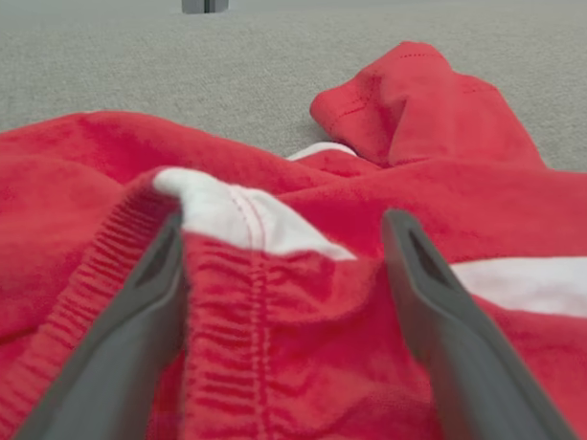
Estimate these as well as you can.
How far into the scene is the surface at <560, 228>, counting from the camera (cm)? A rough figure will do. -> 14 centimeters.
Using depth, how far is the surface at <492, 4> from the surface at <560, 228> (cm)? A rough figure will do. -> 32 centimeters.
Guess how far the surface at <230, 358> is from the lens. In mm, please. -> 93 millimeters.
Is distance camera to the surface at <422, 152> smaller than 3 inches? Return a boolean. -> False
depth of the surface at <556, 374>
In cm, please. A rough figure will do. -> 11 centimeters.
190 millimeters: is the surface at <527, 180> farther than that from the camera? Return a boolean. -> False
